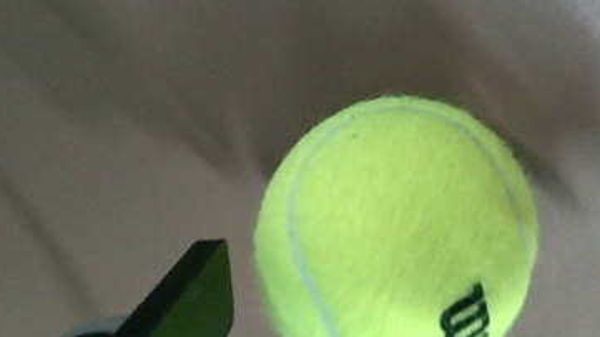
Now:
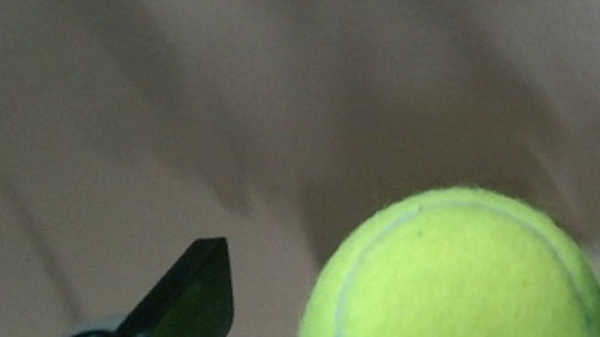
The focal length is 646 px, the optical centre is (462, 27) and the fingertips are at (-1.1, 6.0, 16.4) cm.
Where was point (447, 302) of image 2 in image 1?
[386, 187]
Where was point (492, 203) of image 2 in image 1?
[417, 105]
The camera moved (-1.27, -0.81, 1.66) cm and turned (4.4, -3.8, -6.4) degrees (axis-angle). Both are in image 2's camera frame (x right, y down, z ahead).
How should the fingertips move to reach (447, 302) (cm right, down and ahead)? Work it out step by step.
Match in image 1: (386, 187)
Lens distortion: small
With the camera's turn undone = (386, 187) rotated by (-4.4, 3.8, 6.4) degrees = (408, 232)
Parallax in y = 232 - 302 = -70 px
Pixels from centre = 232 - 27 = 205 px
Depth = (focal length * move down - pixels from centre * move ahead) / parallax = (646 * (-0.81) - 205 * 1.66) / (-70) = (-523.26 - 340.3) / (-70) = -863.56 / (-70) = 12.3 cm
Right of the camera = (x - centre x) * depth / focal length = (447 - 462) * 12.3 / 646 = -0.3 cm
Down from the camera = (y - centre y) * depth / focal length = (302 - 27) * 12.3 / 646 = 5.2 cm
From the fingertips = (right, down, depth) - fingertips = (-0.3, 5.2, 12.3) - (-1.1, 6.0, 16.4) = (0.8, -0.8, -4.1) cm
If I closed now, would that point be between the fingertips? maybe
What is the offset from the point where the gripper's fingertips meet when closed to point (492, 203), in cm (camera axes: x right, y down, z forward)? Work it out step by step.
Match in image 1: (417, 105)
Lens distortion: small
With the camera's turn undone = (417, 105) rotated by (-4.4, 3.8, 6.4) degrees = (448, 152)
Parallax in y = 152 - 203 = -51 px
Pixels from centre = 152 - 27 = 125 px
Depth = (focal length * move down - pixels from centre * move ahead) / parallax = (646 * (-0.81) - 125 * 1.66) / (-51) = (-523.26 - 207.5) / (-51) = -730.76 / (-51) = 14.3 cm
Right of the camera = (x - centre x) * depth / focal length = (492 - 462) * 14.3 / 646 = 0.7 cm
Down from the camera = (y - centre y) * depth / focal length = (203 - 27) * 14.3 / 646 = 3.9 cm
From the fingertips = (right, down, depth) - fingertips = (0.7, 3.9, 14.3) - (-1.1, 6.0, 16.4) = (1.8, -2.1, -2.1) cm
If I closed now, would that point be between the fingertips? no
